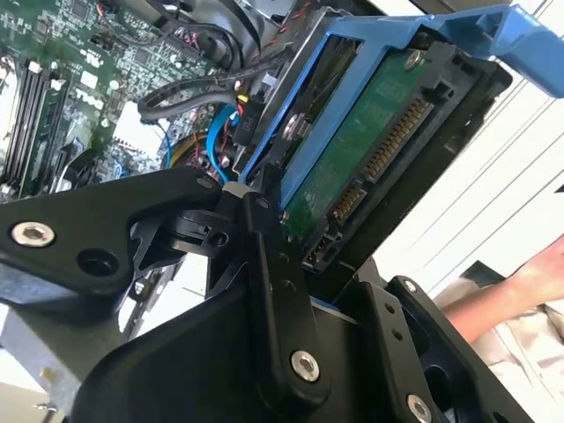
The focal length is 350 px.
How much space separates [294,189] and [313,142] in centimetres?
1.9

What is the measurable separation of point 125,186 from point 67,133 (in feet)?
1.069

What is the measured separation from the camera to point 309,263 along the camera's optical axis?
4.46 inches

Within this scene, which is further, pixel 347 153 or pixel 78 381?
pixel 347 153

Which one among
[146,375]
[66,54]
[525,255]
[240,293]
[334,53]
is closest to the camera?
[146,375]

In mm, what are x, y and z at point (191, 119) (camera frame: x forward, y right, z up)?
(340, -87, 88)

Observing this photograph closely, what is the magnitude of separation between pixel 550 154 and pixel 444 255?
0.166 meters

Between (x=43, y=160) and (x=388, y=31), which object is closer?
(x=388, y=31)

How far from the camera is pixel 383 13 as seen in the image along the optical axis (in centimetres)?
17.3

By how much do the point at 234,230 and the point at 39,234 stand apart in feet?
0.170

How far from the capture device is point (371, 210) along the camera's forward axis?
103mm

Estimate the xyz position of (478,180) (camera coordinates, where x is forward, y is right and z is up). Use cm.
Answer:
(40.0, 22.8, 3.4)

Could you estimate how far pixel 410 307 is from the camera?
110 millimetres

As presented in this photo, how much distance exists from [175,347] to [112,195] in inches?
1.62

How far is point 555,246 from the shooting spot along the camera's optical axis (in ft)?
1.902

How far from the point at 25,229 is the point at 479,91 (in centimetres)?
10.4

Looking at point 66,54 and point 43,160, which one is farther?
point 43,160

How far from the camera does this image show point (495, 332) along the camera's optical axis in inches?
25.14

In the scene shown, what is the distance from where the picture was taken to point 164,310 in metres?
0.284

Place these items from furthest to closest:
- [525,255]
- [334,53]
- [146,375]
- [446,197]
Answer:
1. [525,255]
2. [446,197]
3. [334,53]
4. [146,375]

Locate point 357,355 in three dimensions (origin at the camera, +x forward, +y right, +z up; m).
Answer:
(0.086, 0.019, -0.036)

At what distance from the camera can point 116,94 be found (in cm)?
33.3

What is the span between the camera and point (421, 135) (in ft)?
0.303
